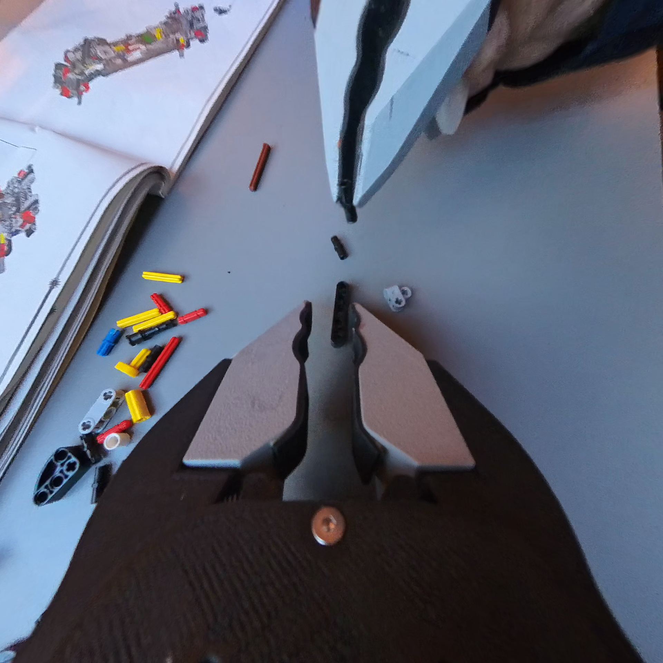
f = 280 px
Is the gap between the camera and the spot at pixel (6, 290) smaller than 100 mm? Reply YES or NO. NO
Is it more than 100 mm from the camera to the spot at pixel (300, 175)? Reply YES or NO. YES
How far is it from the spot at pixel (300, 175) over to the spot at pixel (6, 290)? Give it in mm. approx. 183 mm
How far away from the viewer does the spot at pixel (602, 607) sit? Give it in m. approx. 0.044 m
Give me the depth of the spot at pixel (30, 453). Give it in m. approx. 0.140 m
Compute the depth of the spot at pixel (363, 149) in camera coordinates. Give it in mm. approx. 97 mm
